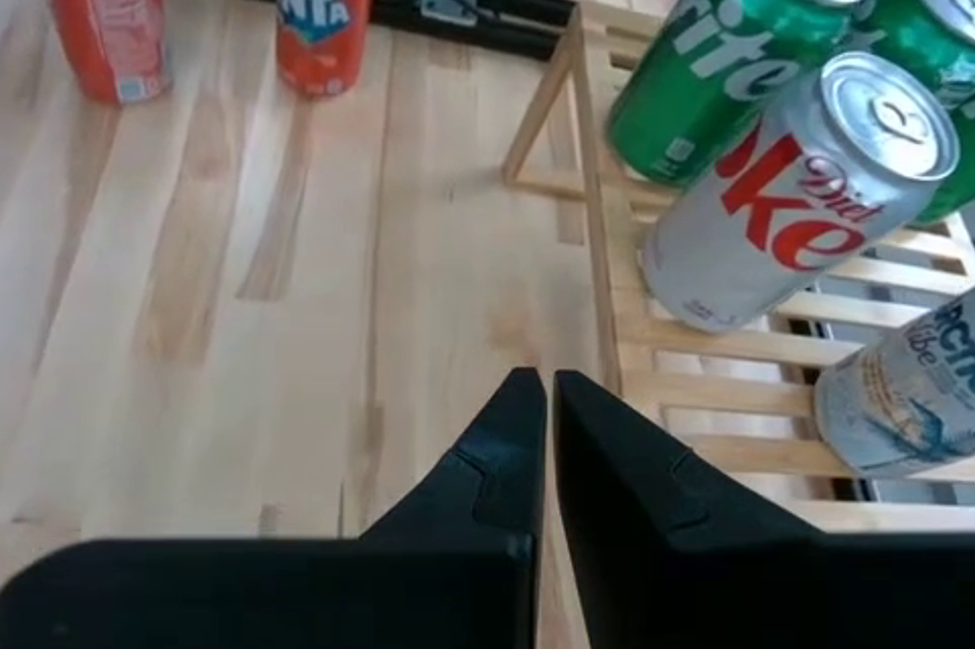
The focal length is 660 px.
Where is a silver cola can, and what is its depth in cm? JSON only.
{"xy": [838, 165], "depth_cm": 21.2}
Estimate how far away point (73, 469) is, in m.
0.353
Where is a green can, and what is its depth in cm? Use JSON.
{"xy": [757, 25], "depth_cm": 25.5}
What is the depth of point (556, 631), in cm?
38.7
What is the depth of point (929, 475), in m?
0.306
